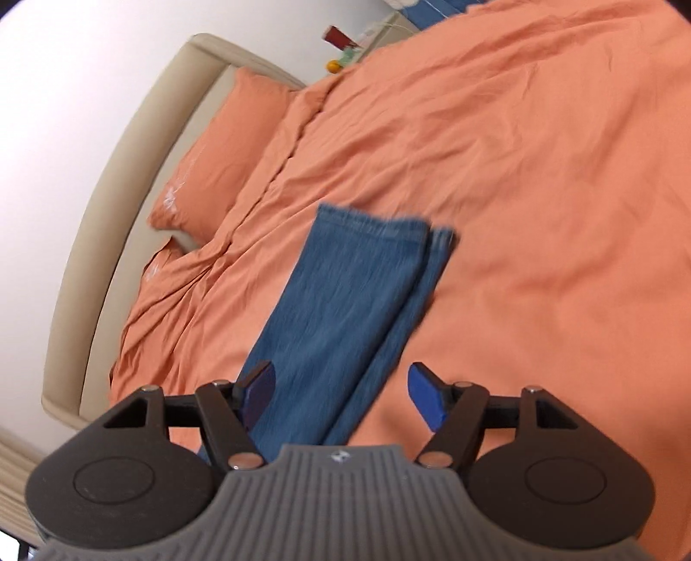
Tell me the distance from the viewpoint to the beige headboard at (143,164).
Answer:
39.3 in
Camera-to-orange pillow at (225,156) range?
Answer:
34.9 in
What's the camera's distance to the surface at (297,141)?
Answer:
29.2 in
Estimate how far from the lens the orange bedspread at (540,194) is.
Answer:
7.1 in
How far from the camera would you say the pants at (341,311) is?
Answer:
11.2 in
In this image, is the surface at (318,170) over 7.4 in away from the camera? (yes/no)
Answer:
yes
